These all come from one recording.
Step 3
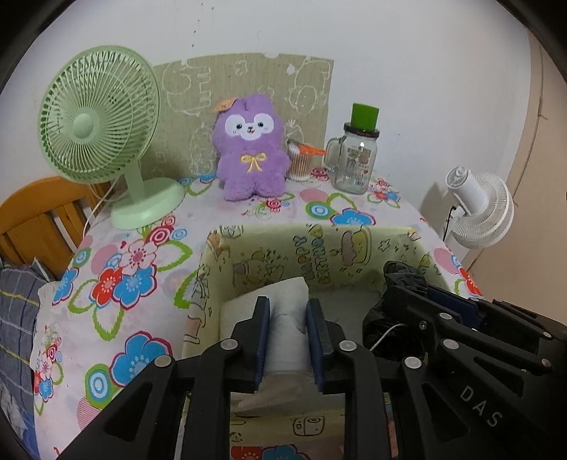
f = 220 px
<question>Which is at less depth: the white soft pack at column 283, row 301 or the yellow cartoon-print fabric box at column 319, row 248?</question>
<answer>The white soft pack</answer>
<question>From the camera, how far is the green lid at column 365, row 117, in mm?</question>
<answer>Approximately 330 millimetres</answer>
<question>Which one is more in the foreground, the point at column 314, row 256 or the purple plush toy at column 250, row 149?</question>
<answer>The point at column 314, row 256</answer>
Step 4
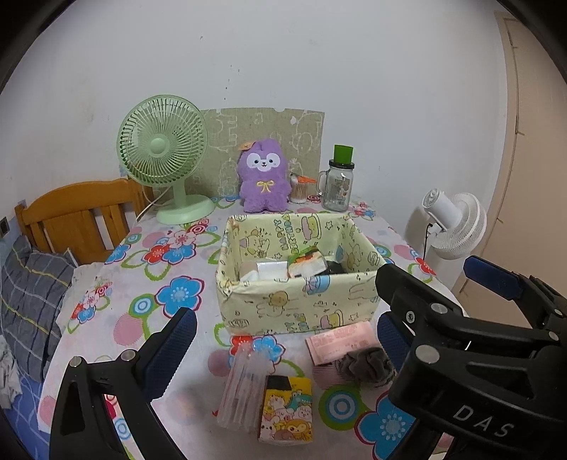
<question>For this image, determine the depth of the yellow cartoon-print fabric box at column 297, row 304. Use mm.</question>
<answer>Approximately 229 millimetres</answer>
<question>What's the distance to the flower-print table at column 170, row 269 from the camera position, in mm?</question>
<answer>Approximately 363 millimetres</answer>
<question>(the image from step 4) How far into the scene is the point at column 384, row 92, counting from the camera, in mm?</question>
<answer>Approximately 544 millimetres</answer>
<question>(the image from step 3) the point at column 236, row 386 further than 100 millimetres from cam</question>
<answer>Nope</answer>
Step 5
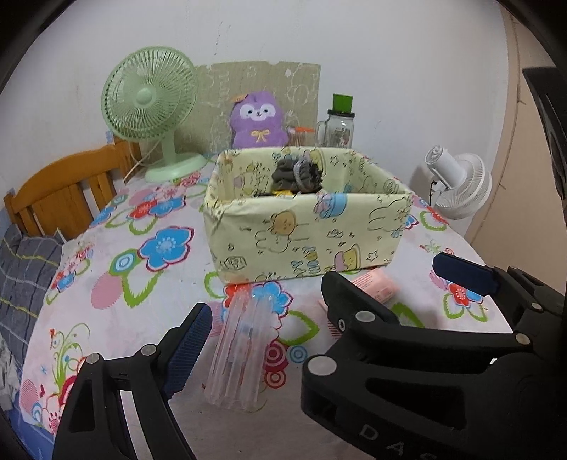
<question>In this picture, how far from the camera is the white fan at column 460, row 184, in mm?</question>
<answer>Approximately 569 millimetres</answer>
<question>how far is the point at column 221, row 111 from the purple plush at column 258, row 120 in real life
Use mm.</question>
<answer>Approximately 153 millimetres</answer>
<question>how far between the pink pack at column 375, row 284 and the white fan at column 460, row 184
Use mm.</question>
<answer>Approximately 691 millimetres</answer>
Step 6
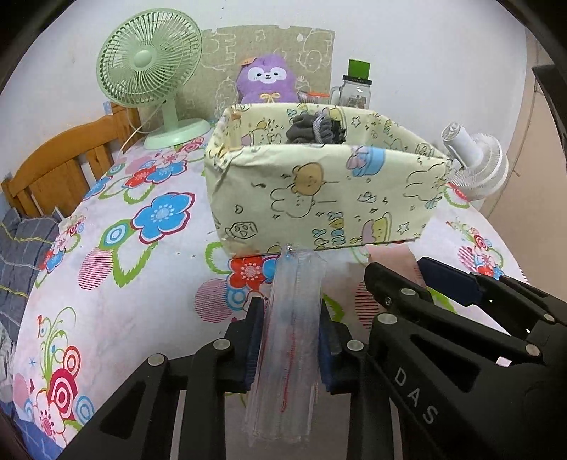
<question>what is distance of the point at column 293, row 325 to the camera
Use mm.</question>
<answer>Approximately 94 millimetres</answer>
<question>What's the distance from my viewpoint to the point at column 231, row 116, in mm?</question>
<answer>Approximately 201 millimetres</answer>
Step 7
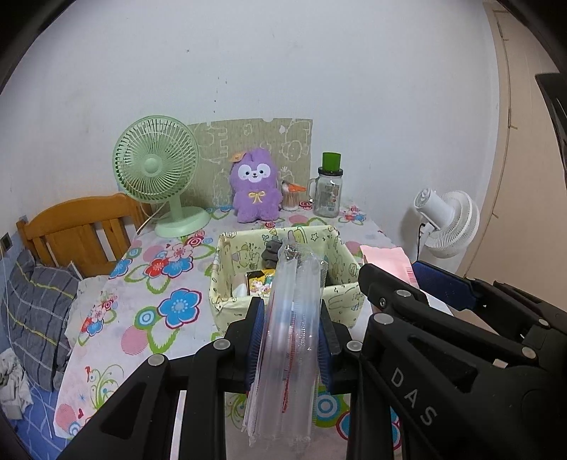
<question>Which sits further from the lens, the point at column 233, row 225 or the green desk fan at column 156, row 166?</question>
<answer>The point at column 233, row 225</answer>
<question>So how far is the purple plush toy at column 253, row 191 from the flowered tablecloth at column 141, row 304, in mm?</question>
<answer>Approximately 396 millimetres</answer>
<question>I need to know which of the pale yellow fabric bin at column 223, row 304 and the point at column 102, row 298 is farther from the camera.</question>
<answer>The point at column 102, row 298</answer>
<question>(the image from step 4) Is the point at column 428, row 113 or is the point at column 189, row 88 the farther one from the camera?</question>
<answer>The point at column 428, row 113</answer>
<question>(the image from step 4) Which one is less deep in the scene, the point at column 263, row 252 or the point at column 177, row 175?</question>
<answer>The point at column 263, row 252</answer>
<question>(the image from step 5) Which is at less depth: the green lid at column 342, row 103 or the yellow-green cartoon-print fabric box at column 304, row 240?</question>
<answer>The yellow-green cartoon-print fabric box</answer>
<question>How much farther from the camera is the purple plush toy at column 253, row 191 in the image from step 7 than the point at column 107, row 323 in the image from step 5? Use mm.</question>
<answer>405 millimetres</answer>
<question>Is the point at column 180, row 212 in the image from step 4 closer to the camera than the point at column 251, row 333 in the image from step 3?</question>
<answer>Nope</answer>
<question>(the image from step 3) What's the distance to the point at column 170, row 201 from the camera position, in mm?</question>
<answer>Approximately 366 millimetres</answer>
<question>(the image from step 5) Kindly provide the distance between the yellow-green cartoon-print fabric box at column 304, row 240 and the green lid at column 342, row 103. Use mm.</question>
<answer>Approximately 452 millimetres</answer>
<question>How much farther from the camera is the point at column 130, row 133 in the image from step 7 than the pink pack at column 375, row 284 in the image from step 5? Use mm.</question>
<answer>123 millimetres</answer>
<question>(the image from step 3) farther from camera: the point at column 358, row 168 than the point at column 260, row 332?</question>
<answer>Yep</answer>
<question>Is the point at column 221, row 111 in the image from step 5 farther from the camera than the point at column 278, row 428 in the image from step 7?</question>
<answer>Yep</answer>
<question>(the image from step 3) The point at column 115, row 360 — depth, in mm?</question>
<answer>Approximately 163 millimetres</answer>
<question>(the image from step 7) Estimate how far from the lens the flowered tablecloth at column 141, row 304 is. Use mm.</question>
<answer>Approximately 333 millimetres</answer>
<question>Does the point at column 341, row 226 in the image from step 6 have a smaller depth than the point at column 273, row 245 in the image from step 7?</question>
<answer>Yep</answer>
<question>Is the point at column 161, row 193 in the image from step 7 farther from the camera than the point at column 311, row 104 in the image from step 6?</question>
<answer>Yep</answer>
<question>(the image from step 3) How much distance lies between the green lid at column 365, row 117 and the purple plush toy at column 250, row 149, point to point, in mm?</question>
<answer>Approximately 221 millimetres</answer>
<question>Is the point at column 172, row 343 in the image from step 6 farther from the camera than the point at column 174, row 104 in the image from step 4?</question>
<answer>Nope</answer>
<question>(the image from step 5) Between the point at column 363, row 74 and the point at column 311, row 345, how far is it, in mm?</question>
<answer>Approximately 739 millimetres</answer>
